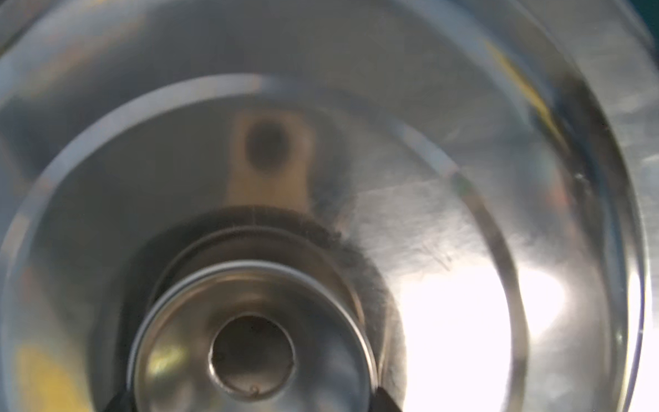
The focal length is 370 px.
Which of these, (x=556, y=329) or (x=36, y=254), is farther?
(x=556, y=329)

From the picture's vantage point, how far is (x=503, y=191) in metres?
0.113

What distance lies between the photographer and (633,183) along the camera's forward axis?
0.377ft

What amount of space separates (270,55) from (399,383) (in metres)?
0.091

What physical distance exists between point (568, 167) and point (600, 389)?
0.194ft

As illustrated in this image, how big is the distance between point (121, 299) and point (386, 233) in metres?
0.075

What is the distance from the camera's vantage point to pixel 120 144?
3.62 inches

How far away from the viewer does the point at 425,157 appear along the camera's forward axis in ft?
0.352

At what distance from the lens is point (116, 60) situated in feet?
0.285

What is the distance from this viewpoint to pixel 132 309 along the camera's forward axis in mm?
98

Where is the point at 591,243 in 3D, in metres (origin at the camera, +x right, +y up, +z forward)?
(0.070, -0.009, 0.120)

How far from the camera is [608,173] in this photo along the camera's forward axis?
114 millimetres

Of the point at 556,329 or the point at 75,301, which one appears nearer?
the point at 75,301

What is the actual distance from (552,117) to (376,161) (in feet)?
0.155

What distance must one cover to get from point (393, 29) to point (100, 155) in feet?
0.277

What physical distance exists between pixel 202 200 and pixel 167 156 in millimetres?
15

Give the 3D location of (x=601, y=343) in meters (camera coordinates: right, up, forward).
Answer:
(0.073, -0.034, 0.124)

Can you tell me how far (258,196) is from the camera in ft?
0.318

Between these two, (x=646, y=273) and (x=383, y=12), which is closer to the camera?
(x=383, y=12)

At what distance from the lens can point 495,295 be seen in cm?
11.9

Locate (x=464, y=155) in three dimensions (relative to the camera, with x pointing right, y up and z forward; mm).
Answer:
(35, 13, 109)
